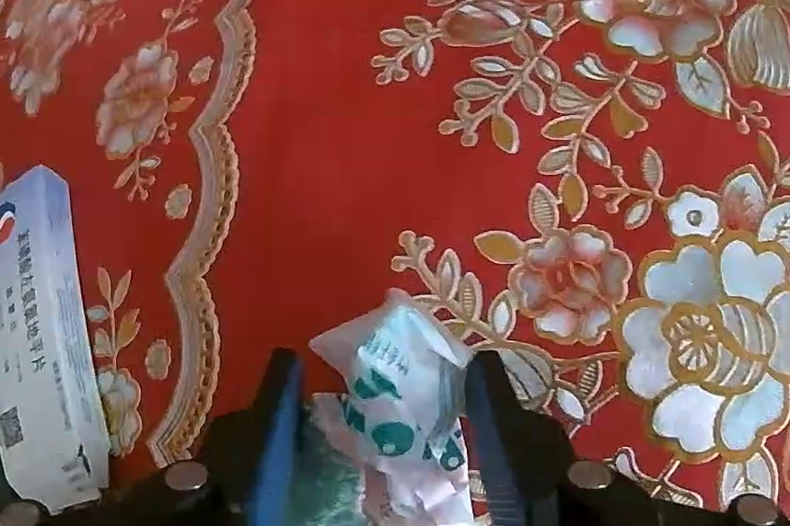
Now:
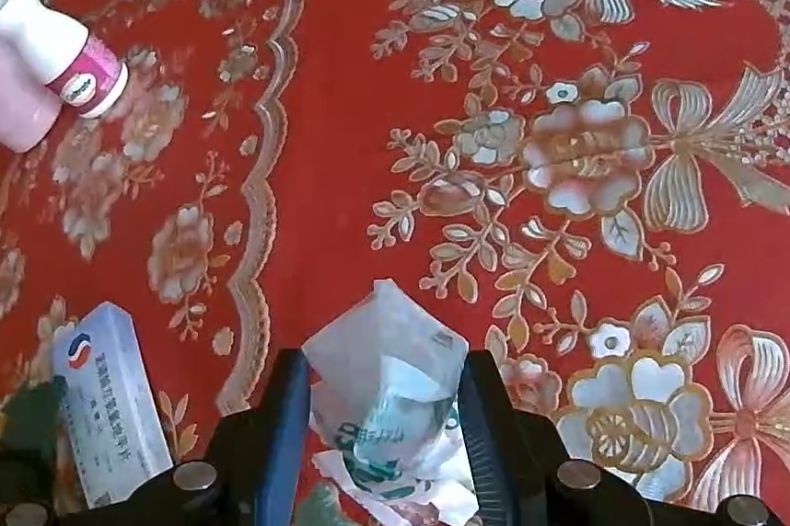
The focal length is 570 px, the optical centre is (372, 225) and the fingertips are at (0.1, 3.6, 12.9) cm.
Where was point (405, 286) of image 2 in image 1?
[421, 129]
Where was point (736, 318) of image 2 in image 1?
out of view
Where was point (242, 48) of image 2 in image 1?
out of view
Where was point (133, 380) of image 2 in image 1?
[58, 264]
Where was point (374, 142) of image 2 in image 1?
out of view
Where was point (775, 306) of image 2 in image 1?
out of view
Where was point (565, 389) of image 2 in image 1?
[636, 274]
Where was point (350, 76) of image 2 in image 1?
out of view
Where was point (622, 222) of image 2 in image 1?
[703, 72]
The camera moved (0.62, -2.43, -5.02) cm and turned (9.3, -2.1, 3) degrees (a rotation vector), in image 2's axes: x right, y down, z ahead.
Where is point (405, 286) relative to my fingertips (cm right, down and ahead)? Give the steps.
In image 1: (421, 129)
Lens distortion: small
Without the rotation = (421, 129) rotated by (-9.3, 2.1, -3) degrees = (439, 219)
Disparity in y = 219 − 286 = -67 px
Pixels from centre = 219 − 225 = -6 px
Depth = (focal length × move down − pixels from centre × move ahead) ÷ disparity = (570 × (-2.43) − (-6) × (-5.02)) ÷ (-67) = (-1385.1 − 30.12) ÷ (-67) = -1415.22 ÷ (-67) = 21.1 cm
Right of the camera = (x − centre x) × depth ÷ focal length = (405 − 372) × 21.1 ÷ 570 = 1.2 cm
Down from the camera = (y − centre y) × depth ÷ focal length = (286 − 225) × 21.1 ÷ 570 = 2.3 cm
Offset = (right, down, depth) − fingertips = (1.2, 2.3, 21.1) − (0.1, 3.6, 12.9) = (1.1, -1.3, 8.2) cm
If I closed now, would that point be between the fingertips? no
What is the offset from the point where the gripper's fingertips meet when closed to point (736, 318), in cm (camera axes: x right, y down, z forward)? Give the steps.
In image 1: out of view, so can't triangulate
Estimated depth ≈ 15.3 cm
Right of the camera ≈ 11.6 cm
Down from the camera ≈ 3.0 cm
Offset = (right, down, depth) − fingertips = (11.6, 3.0, 15.3) − (0.1, 3.6, 12.9) = (11.5, -0.6, 2.4) cm
If I closed now, would that point be between the fingertips? no
